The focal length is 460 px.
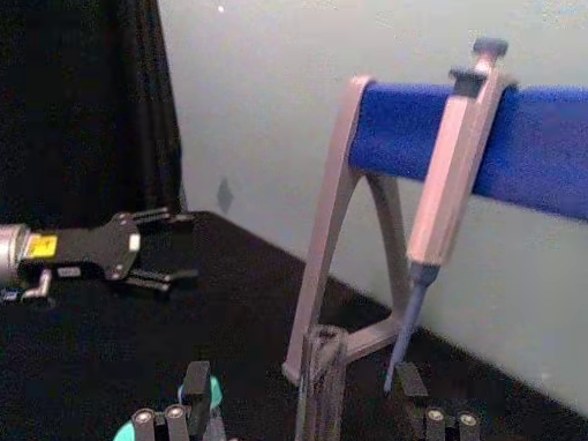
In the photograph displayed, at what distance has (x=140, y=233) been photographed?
1.429 feet

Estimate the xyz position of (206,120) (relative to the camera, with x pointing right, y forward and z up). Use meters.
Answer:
(-0.169, 0.879, 0.193)

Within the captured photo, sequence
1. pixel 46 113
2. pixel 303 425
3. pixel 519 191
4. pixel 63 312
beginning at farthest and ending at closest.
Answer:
pixel 46 113 > pixel 63 312 > pixel 519 191 > pixel 303 425

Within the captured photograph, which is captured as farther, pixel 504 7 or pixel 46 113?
pixel 46 113

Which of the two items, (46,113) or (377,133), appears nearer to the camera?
(377,133)

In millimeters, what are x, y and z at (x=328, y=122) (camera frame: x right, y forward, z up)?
(43, 588, 125)

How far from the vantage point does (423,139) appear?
324 millimetres

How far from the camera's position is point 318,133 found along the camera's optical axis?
23.94 inches

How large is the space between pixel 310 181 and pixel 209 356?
0.29 metres

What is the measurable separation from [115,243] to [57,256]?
49 millimetres

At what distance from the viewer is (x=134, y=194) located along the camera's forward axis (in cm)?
103.1

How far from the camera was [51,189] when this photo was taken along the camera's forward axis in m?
0.93

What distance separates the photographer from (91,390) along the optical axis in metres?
0.41

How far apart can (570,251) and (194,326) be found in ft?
1.25

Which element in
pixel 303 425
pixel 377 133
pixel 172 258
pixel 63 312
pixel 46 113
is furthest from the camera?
pixel 46 113

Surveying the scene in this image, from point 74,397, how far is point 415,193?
394mm

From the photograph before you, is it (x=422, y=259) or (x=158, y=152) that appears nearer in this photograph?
(x=422, y=259)

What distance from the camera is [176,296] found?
0.59m

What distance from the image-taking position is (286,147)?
2.222 ft

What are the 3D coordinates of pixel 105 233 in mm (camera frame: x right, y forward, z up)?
(-173, 410, -12)

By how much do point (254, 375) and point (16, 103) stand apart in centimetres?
75.7

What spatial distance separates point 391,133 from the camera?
349mm

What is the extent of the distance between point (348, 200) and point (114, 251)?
21.0 cm
